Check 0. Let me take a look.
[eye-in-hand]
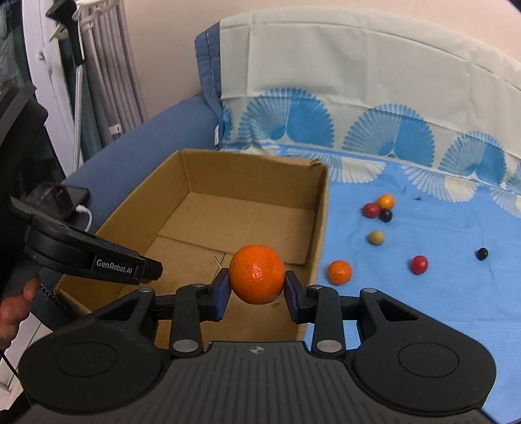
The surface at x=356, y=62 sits 50 cm from the camera.
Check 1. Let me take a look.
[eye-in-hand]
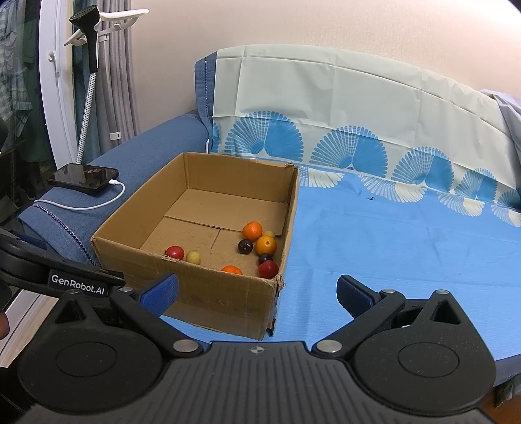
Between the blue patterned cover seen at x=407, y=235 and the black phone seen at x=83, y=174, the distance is 76 cm.
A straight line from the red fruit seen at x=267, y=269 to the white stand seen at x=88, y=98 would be 84 cm long.
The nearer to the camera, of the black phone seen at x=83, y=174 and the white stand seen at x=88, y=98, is the black phone.
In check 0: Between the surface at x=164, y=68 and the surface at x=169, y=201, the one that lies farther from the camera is the surface at x=164, y=68.
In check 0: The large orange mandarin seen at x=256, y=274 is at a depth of 13 cm.
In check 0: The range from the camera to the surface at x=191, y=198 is 50 cm.
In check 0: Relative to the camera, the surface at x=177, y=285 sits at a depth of 35 cm.
